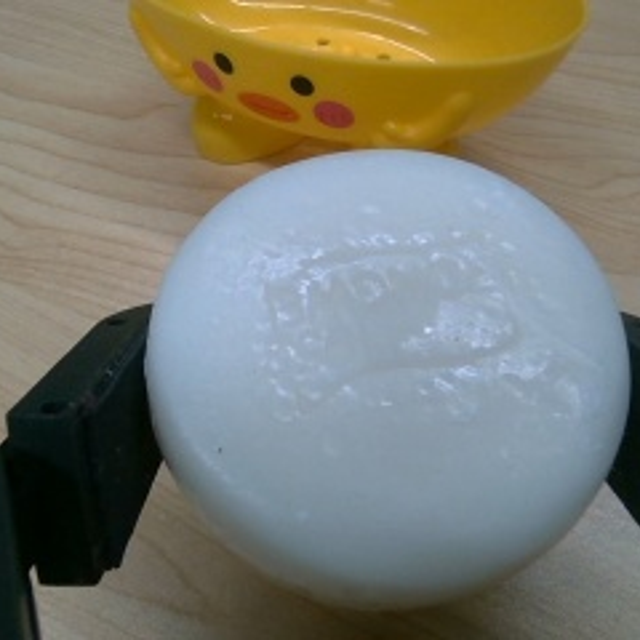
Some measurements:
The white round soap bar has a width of 2.4in.
